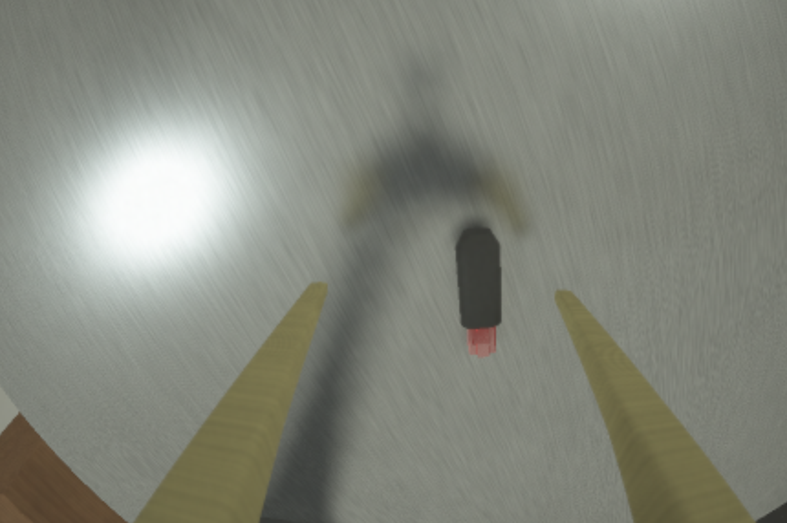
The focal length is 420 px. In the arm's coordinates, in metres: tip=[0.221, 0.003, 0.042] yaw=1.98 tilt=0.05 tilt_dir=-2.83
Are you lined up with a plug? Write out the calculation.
Plug: at (480, 288)
Spot straight below the gripper: (439, 255)
Error right in the picture ≈ 0.015 m
Error up in the picture ≈ -0.008 m
Picture right, in the arm's axes = (cos(yaw), sin(yaw)) = (cos(1.98), sin(1.98)) = (-0.398, 0.917)
Picture up, in the arm's axes = (-sin(yaw), cos(yaw)) = (-0.917, -0.398)
Move = error right * picture right + error up * picture up = 0.015 * (-0.398, 0.917) + (-0.008) * (-0.917, -0.398) = (0.001, 0.017) m
Goal = tip + move = (0.221, 0.003) + (0.001, 0.017) = (0.222, 0.020) m
Length of the move = sqrt(0.001^2 + 0.017^2) = 0.017 m
Lined up (within 0.02 m)? 0.017 < 0.02, so yes
